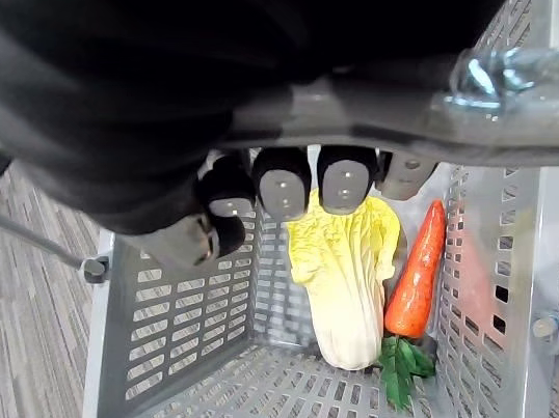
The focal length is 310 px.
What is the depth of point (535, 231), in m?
0.142
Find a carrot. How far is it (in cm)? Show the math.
Pixel: (406, 318)
Opposite edges: (400, 334), (444, 210)
Size in pixels = √((444 - 400)² + (334 - 210)²) = 132 px
True size ≈ 13.2 cm
Distance = focal length · true size / size in pixels = 310 · 13.2 / 132 = 31.0 cm
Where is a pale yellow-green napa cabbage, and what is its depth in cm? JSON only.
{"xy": [342, 254], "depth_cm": 31.0}
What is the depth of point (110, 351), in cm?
23.1
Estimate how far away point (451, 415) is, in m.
0.238
